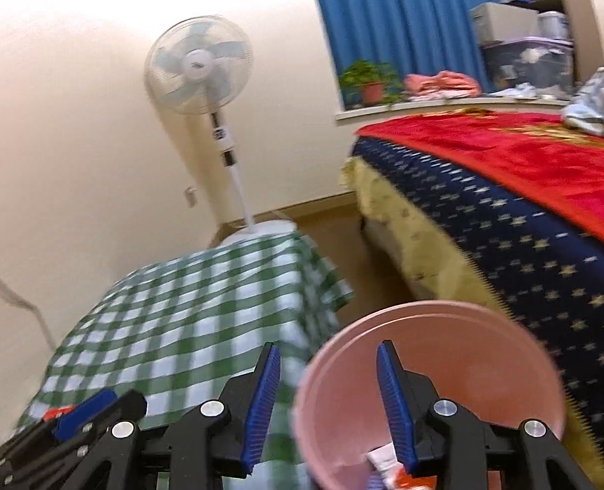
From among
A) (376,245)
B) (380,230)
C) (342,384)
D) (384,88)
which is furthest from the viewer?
(384,88)

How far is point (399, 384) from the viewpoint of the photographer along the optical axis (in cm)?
8.5

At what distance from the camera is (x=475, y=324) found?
29.7 cm

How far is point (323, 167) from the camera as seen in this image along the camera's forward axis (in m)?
1.575

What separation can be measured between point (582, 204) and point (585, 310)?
0.100 meters

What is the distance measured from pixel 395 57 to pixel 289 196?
1331 millimetres

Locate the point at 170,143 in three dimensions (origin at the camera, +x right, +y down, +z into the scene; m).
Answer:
(-0.575, -0.450, 1.210)

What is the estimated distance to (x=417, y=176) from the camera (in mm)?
490

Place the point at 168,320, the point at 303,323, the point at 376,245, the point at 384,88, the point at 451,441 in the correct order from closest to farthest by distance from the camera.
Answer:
the point at 451,441 < the point at 303,323 < the point at 168,320 < the point at 376,245 < the point at 384,88

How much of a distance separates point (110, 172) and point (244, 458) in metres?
0.915

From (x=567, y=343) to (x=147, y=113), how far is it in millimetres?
1331

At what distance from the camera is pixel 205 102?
46.63 inches

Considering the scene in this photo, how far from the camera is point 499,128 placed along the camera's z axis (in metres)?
0.570

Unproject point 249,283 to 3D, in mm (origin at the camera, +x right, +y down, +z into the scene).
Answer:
(-79, 57, 457)

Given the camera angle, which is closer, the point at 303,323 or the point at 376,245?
the point at 303,323

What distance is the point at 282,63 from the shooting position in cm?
134.3

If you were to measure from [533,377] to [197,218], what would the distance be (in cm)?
137.0

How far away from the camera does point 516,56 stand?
1.446 m

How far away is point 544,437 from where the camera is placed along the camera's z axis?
5.1 centimetres

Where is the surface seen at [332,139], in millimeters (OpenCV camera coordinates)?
(148, -546, 1520)

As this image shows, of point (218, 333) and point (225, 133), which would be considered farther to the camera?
point (225, 133)

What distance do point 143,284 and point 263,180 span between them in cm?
108.0

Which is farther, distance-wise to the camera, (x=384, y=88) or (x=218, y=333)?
(x=384, y=88)
